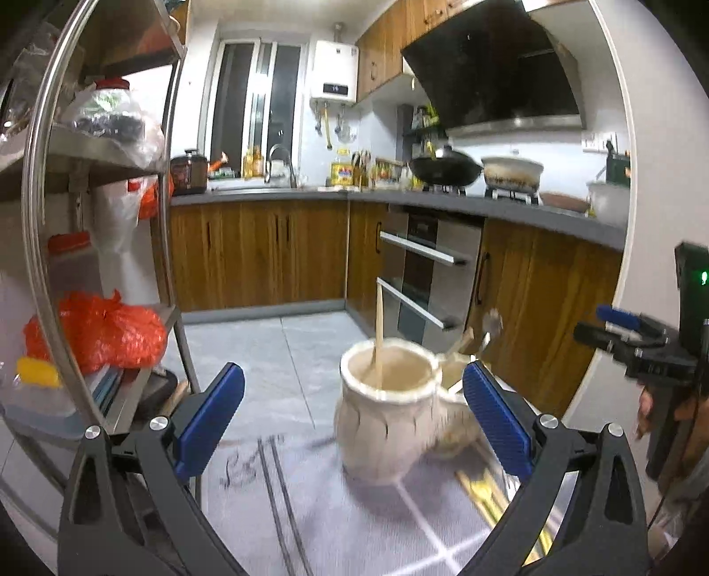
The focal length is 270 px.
### What's the depth to the point at 221,301?
Options: 588.4 centimeters | 374.7 centimeters | 238.7 centimeters | 152.0 centimeters
152.0 centimeters

### Between the point at 447,348 and the point at 559,220, what's the distance?
Options: 55.5 centimeters | 27.5 centimeters
55.5 centimeters

### Between the point at 473,104 and the point at 559,220, what's closest to the camera?
Options: the point at 559,220 | the point at 473,104
the point at 559,220

### Let me know the depth of the point at 447,348.
Options: 31.9 centimeters | 139.3 centimeters | 52.1 centimeters | 85.2 centimeters
85.2 centimeters

### how far is it the point at 221,301 to the point at 345,414
Options: 56.8 centimeters | 251.0 centimeters | 153.0 centimeters | 93.2 centimeters
153.0 centimeters

### Could you figure out which of the point at 345,414 and the point at 332,377 is farther away?
Options: the point at 345,414 | the point at 332,377
the point at 332,377

